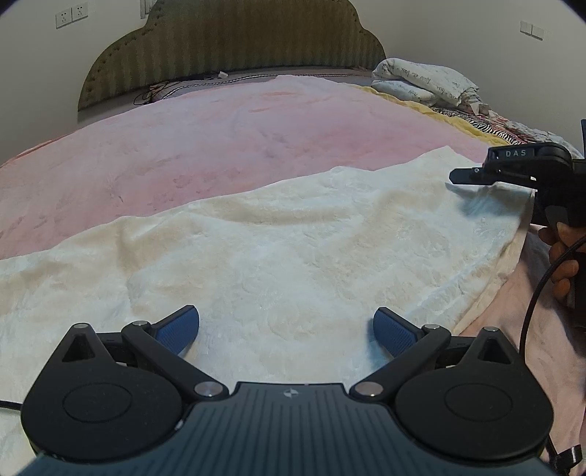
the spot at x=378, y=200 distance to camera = 23.0 cm
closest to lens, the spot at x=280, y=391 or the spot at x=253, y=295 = The spot at x=280, y=391
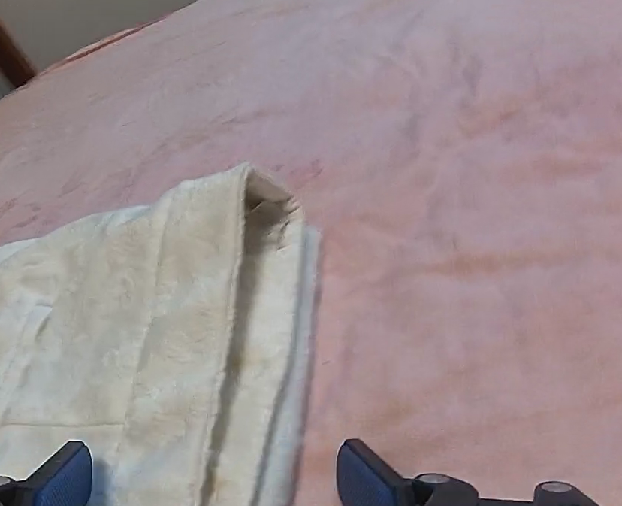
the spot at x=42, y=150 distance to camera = 49.1 cm
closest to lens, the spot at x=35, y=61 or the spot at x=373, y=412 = The spot at x=373, y=412
